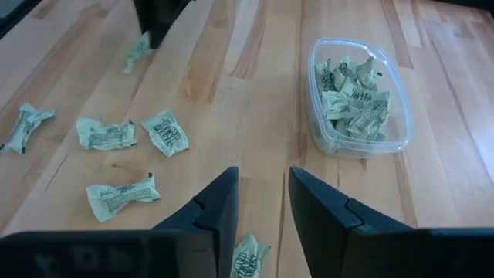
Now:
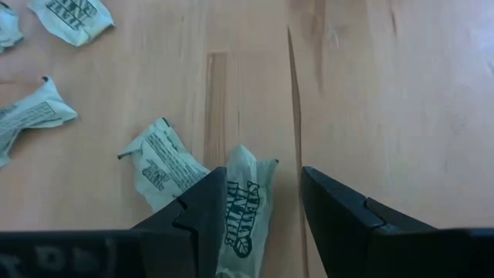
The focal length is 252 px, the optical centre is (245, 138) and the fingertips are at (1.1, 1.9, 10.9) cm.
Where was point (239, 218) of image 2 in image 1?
[244, 274]
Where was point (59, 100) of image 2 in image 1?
[154, 187]
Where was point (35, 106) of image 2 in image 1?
[143, 189]
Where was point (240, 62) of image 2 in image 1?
[255, 186]
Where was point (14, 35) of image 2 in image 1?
[131, 140]
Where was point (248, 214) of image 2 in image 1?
[249, 273]
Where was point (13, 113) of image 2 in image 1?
[131, 190]
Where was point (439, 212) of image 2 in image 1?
out of view
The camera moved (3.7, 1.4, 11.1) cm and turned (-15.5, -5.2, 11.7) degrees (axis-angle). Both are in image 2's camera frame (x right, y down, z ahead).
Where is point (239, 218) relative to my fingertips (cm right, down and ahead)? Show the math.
Match in image 1: (244, 274)
Lens distortion: small
With the camera's turn undone = (244, 274) rotated by (15.5, 5.2, -11.7) degrees = (285, 192)
Shift in x = 285 − 239 = 46 px
Pixels from centre = 285 − 245 = 40 px
Depth = (focal length × move right − pixels from centre × move ahead) / shift = (252 × 3.7 − 40 × 11.1) / 46 = (932.4 − 444) / 46 = 488.4 / 46 = 10.6 cm
Right of the camera = (x − centre x) × depth / focal length = (239 − 245) × 10.6 / 252 = -0.3 cm
Down from the camera = (y − centre y) × depth / focal length = (218 − 138) × 10.6 / 252 = 3.4 cm
Offset = (right, down, depth) − fingertips = (-0.3, 3.4, 10.6) − (1.1, 1.9, 10.9) = (-1.4, 1.5, -0.3) cm
Between the fingers? maybe
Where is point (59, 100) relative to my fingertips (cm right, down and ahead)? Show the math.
Match in image 1: (154, 187)
Lens distortion: small
With the camera's turn undone = (154, 187) rotated by (15.5, 5.2, -11.7) degrees = (185, 133)
Shift in x = 185 − 59 = 126 px
Pixels from centre = 185 − 245 = -60 px
Depth = (focal length × move right − pixels from centre × move ahead) / shift = (252 × 3.7 − (-60) × 11.1) / 126 = (932.4 − (-666)) / 126 = 1598.4 / 126 = 12.7 cm
Right of the camera ≈ -9.5 cm
Down from the camera ≈ -2.0 cm
Offset = (right, down, depth) − fingertips = (-9.5, -2.0, 12.7) − (1.1, 1.9, 10.9) = (-10.6, -3.9, 1.8) cm
Between the fingers? no
